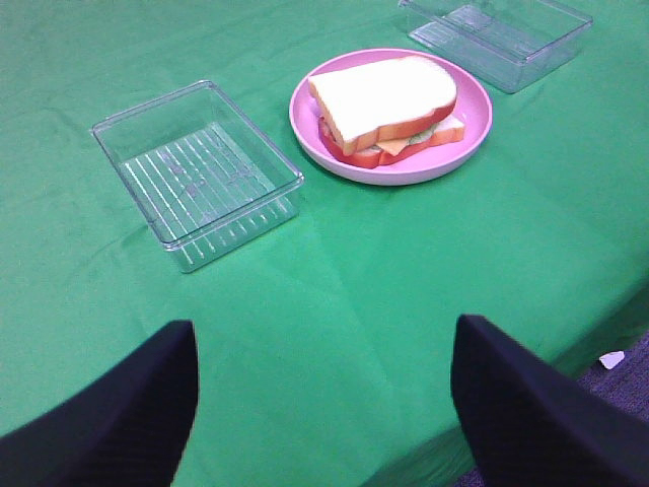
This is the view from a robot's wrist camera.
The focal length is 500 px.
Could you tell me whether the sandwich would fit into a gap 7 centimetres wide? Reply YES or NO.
NO
